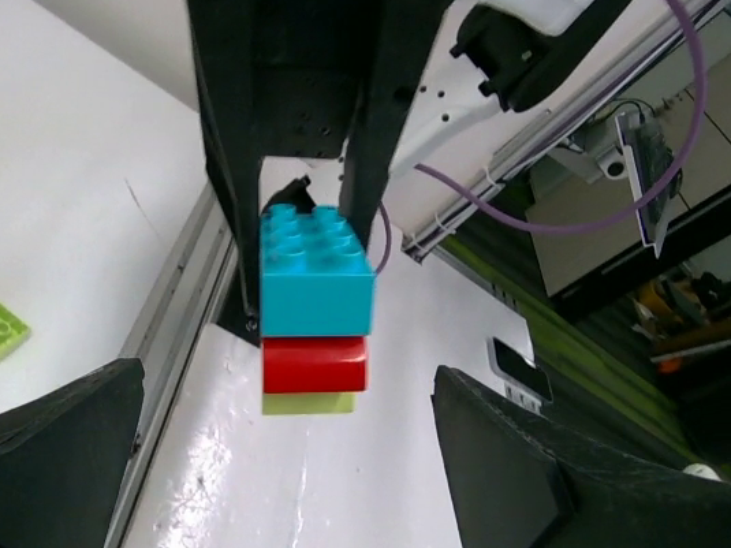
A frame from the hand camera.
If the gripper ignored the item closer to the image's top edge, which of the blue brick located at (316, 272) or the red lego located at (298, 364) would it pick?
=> the red lego
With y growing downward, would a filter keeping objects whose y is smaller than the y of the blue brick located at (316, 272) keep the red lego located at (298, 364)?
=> no
